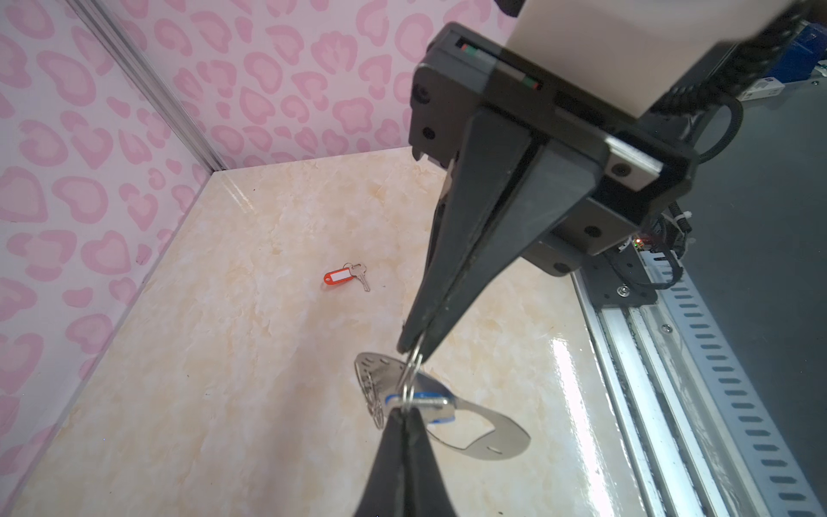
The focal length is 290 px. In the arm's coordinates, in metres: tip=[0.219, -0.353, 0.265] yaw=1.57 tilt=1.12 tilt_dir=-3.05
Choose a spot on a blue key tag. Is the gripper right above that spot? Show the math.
Blue key tag: at (432, 403)
Where the gripper would land: (447, 470)
Offset right in the image ~ 0.011 m (measured in the arm's xy plane; from this camera angle, the point appears left of the landing spot)
Offset up in the image ~ 0.006 m
Image right, in the arm's axes = (cos(yaw), sin(yaw)) = (cos(1.57), sin(1.57)) = (0.001, 1.000)
Image up, in the arm's axes = (-sin(yaw), cos(yaw)) = (-1.000, 0.001)
Move = offset right * image right + offset up * image up = 0.011 * (0.001, 1.000) + 0.006 * (-1.000, 0.001) = (-0.006, 0.011) m
New position = tip + move = (0.219, -0.353) + (-0.006, 0.011) = (0.213, -0.342) m
Length of the move = sqrt((-0.006)**2 + 0.011**2) = 0.013 m
Lined up (within 0.02 m)? 0.013 < 0.02, so yes
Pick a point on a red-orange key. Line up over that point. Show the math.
Red-orange key: at (343, 277)
Where the gripper would land: (447, 470)
Offset right in the image ~ -0.135 m
Offset up in the image ~ 0.231 m
Image right, in the arm's axes = (cos(yaw), sin(yaw)) = (cos(1.57), sin(1.57)) = (0.001, 1.000)
Image up, in the arm's axes = (-sin(yaw), cos(yaw)) = (-1.000, 0.001)
Move = offset right * image right + offset up * image up = -0.135 * (0.001, 1.000) + 0.231 * (-1.000, 0.001) = (-0.231, -0.135) m
New position = tip + move = (0.219, -0.353) + (-0.231, -0.135) = (-0.012, -0.488) m
Length of the move = sqrt((-0.231)**2 + (-0.135)**2) = 0.268 m
Already lined up (within 0.02 m)? 0.268 >= 0.02, so no
